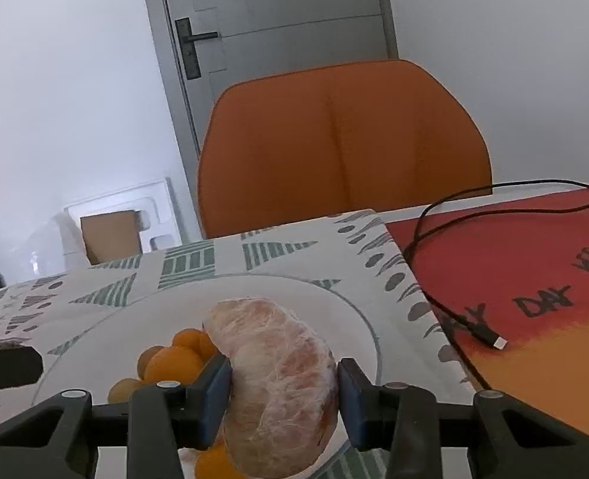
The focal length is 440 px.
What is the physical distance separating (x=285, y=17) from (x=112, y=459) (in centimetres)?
159.2

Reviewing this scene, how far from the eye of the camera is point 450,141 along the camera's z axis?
67.7 centimetres

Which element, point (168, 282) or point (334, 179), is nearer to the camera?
point (168, 282)

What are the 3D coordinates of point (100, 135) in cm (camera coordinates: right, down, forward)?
(-75.1, -41.0, 156.1)

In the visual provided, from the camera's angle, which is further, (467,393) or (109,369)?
(109,369)

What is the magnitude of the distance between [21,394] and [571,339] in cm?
40.7

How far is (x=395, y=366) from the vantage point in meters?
0.252

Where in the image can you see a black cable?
(467, 319)

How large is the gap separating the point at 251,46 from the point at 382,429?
1.615 meters

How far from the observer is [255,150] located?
2.258ft

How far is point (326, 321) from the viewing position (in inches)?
10.46

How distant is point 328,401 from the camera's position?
0.125m

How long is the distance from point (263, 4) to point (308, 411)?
5.318 feet

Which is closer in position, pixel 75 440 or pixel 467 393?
pixel 75 440

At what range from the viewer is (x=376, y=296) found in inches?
12.73

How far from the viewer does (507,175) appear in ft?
3.447

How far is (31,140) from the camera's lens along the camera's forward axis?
4.986 ft

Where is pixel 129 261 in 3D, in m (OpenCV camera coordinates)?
(-0.190, 0.024, 0.481)
